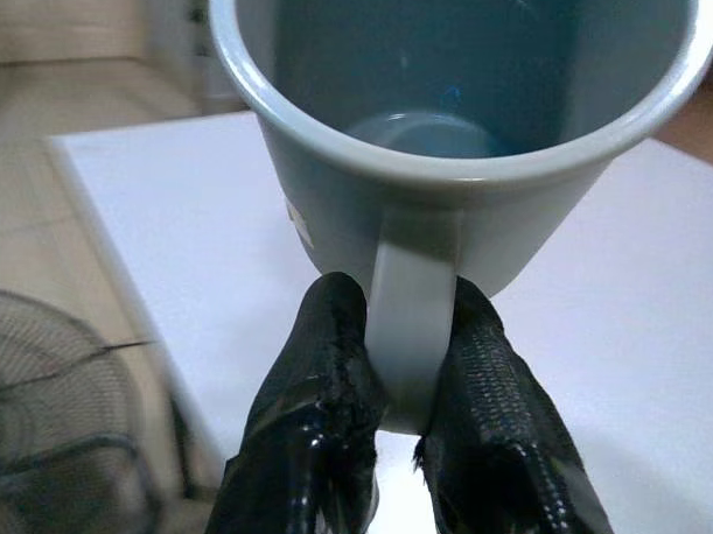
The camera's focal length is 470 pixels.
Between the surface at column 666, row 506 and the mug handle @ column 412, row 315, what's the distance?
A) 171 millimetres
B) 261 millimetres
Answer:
B)
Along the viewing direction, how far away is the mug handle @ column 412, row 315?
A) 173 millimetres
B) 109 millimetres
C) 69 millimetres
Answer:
C)
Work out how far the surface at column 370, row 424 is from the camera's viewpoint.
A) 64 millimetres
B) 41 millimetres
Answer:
A)
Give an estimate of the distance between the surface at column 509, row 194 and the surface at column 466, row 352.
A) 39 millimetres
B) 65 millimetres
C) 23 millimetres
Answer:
C)
